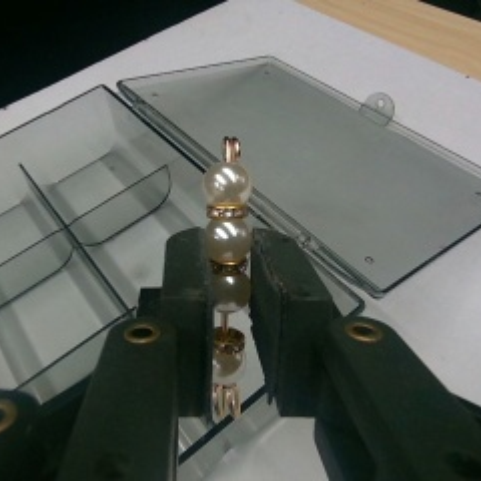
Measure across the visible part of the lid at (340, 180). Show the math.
True size ≈ 18.5 cm
Endpoints: (152, 74), (453, 245)
Size in pixels = √((453 - 152)² + (245 - 74)²) = 346 px
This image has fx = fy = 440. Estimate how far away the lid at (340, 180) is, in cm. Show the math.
Depth = focal length × true size / size in pixels = 440 × 18.5 / 346 = 23.5 cm
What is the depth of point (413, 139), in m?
0.245
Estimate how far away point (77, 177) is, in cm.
26.1
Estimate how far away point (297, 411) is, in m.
0.079
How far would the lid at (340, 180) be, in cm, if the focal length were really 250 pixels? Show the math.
Depth = focal length × true size / size in pixels = 250 × 18.5 / 346 = 13.4 cm
